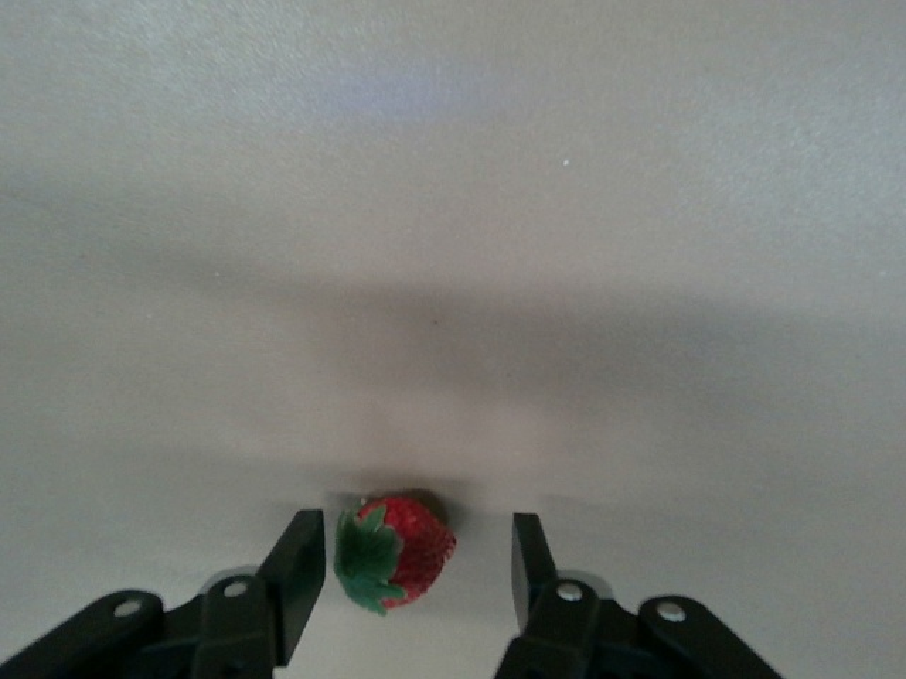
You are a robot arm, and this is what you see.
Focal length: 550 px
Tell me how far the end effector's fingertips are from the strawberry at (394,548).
1.6 cm
